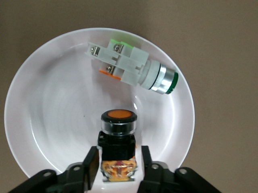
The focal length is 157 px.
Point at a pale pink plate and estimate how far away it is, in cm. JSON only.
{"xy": [24, 100], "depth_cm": 15.3}
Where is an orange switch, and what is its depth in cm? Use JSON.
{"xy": [118, 136], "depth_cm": 14.1}
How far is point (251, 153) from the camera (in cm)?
19.2
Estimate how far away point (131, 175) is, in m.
0.151
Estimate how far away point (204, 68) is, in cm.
16.9
